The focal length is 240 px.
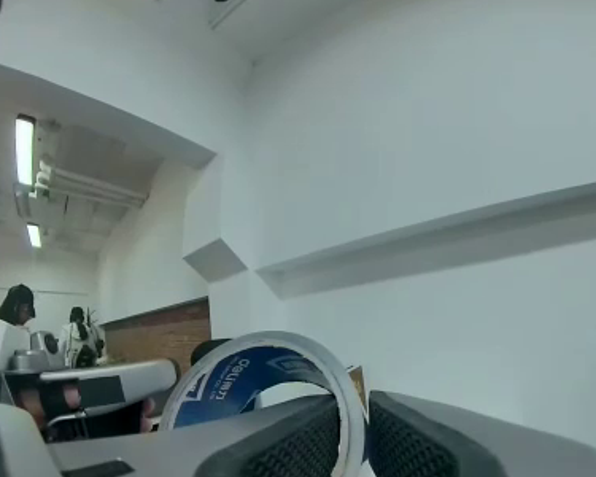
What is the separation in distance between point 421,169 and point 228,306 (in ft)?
3.564

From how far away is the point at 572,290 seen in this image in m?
0.434

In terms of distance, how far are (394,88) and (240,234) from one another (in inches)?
39.06

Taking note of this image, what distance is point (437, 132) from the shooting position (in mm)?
787

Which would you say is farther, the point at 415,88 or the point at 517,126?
the point at 415,88

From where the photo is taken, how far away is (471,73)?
0.744m

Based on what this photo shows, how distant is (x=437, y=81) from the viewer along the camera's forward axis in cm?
83.0

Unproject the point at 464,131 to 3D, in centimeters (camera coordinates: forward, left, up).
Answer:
(72.0, -58.1, 42.2)

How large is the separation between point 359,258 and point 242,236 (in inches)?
23.48

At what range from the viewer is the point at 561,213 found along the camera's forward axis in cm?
50.1

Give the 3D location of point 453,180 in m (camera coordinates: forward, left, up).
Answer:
(0.716, -0.524, 0.220)

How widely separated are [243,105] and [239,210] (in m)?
0.777

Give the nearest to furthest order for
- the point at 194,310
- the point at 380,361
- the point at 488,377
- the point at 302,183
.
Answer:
the point at 488,377 < the point at 380,361 < the point at 302,183 < the point at 194,310

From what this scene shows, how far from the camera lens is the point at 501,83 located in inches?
25.85

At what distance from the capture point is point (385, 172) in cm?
89.1

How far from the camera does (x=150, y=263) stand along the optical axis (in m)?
2.441

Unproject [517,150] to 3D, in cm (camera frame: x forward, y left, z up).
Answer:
(58.7, -71.0, 33.7)

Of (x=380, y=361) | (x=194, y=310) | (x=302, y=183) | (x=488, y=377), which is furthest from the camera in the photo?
(x=194, y=310)

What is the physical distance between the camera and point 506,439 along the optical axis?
3.8cm

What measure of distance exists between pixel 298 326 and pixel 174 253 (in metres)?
1.463

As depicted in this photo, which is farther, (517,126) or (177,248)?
(177,248)

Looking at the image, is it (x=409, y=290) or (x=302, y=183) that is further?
(x=302, y=183)

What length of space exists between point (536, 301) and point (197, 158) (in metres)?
1.664
